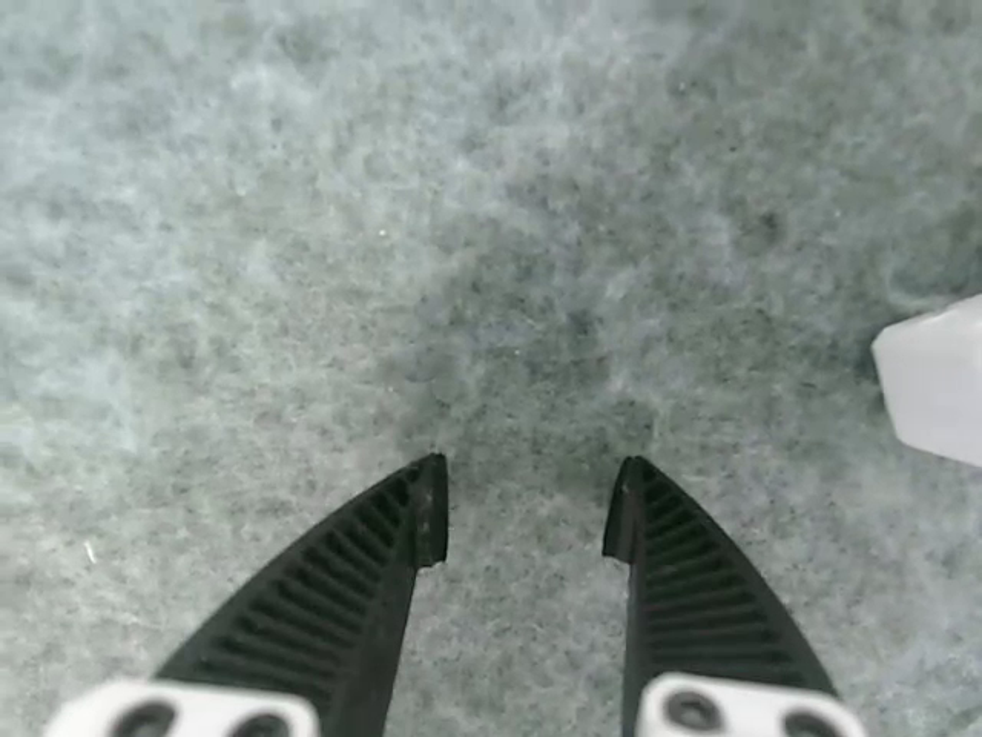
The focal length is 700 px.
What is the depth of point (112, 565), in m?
0.132
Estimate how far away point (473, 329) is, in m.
0.120
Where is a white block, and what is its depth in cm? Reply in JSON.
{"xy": [929, 356], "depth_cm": 10.6}
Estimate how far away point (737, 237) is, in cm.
11.6
